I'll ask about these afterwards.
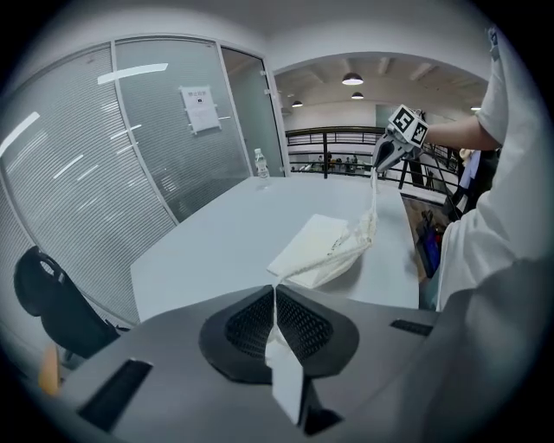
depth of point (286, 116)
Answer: approx. 357.6cm
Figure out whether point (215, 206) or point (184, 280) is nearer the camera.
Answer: point (184, 280)
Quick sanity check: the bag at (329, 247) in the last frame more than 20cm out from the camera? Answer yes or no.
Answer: yes
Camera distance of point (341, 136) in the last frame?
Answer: approx. 268.0cm
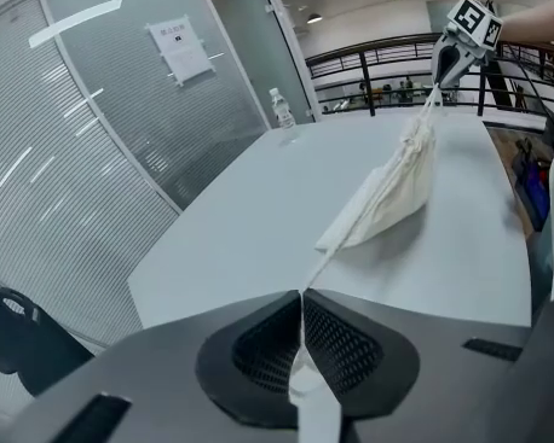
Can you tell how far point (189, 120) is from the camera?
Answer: approx. 111.2cm
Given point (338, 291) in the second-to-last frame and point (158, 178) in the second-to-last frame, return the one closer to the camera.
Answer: point (338, 291) in the second-to-last frame
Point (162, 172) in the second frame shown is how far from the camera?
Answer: approx. 107.6cm
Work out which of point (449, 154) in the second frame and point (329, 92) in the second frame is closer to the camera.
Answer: point (449, 154) in the second frame
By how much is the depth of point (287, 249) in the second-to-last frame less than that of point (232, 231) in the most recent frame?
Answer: 13.3cm
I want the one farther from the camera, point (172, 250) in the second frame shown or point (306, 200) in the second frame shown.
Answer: point (172, 250) in the second frame shown
